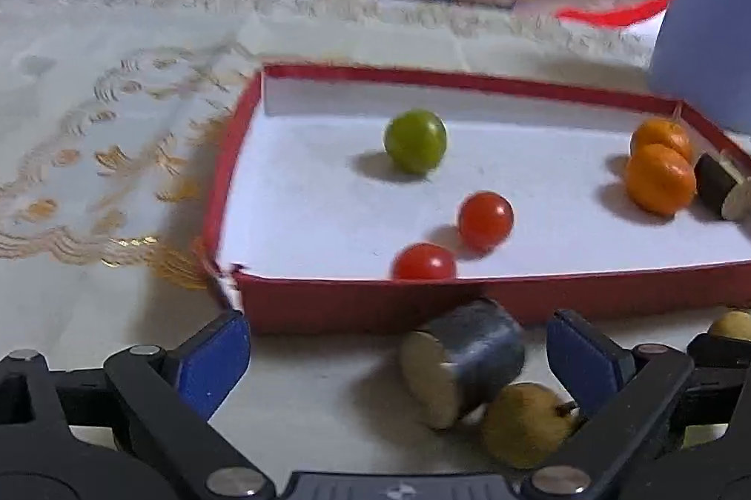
(1) If air were blown at the brown fruit seen at (528, 427) from the outside inward toward the photo's middle, which way would the brown fruit seen at (528, 427) be pushed, right or left?
Solution: left
(2) For the quickest grab of the brown fruit seen at (528, 427), should the gripper parked at the left or right edge of the picture be used?
Solution: right
